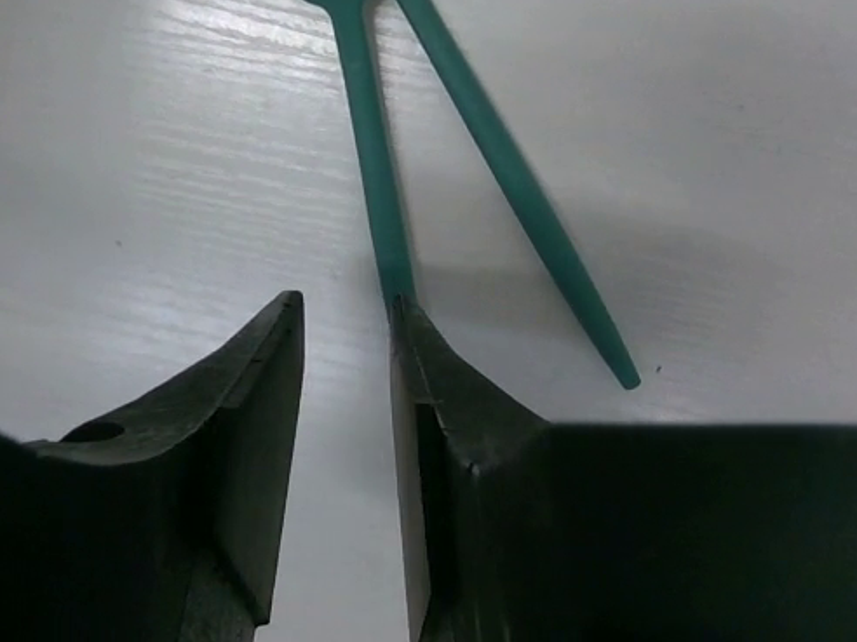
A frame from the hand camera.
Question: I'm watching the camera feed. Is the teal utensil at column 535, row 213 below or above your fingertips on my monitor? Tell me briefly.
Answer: The teal utensil at column 535, row 213 appears above the fingertips in the photo.

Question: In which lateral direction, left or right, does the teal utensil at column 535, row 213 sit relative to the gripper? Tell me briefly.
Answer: The teal utensil at column 535, row 213? right.

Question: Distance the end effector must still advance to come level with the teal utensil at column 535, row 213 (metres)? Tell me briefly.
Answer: Looks like 0.031 meters.

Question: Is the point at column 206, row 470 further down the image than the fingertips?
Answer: Yes.

